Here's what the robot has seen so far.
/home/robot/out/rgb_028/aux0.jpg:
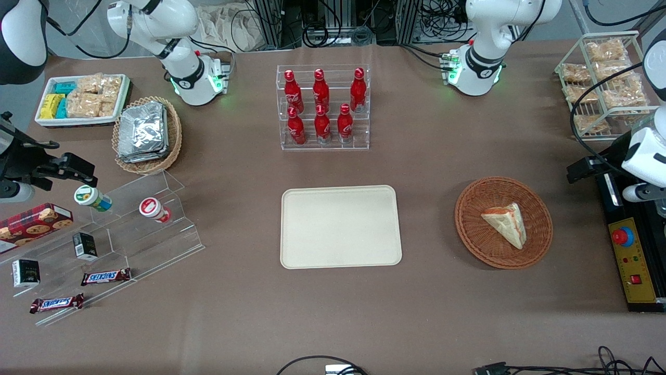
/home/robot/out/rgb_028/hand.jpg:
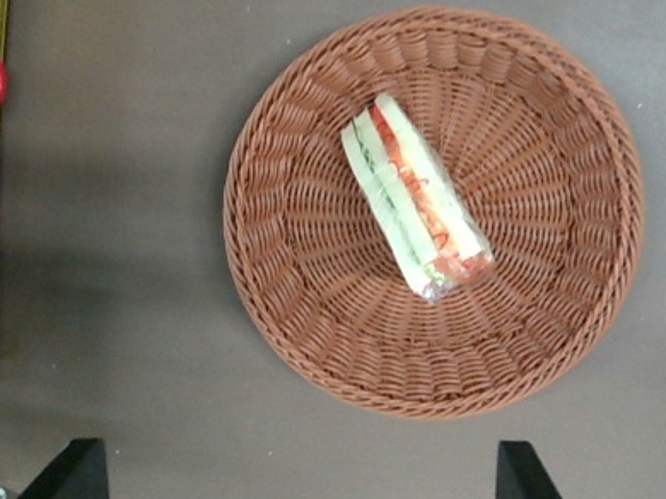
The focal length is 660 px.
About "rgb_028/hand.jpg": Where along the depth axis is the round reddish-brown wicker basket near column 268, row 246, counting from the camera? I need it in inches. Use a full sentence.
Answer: The z-distance from the camera to the round reddish-brown wicker basket near column 268, row 246 is 19.9 in.
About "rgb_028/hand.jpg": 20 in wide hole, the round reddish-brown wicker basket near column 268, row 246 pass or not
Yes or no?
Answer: yes
